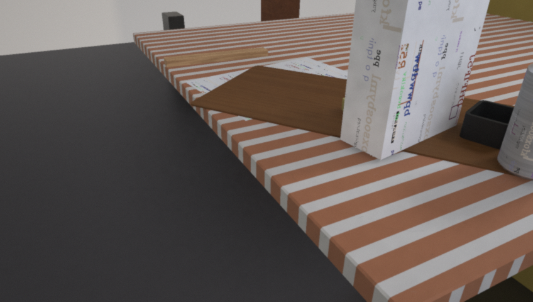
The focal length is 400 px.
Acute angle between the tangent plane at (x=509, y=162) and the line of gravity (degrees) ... 0
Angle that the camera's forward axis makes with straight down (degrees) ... 61
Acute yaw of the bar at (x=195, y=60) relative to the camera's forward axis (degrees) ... 66
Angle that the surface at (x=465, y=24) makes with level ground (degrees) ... 90
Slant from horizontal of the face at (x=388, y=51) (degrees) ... 90
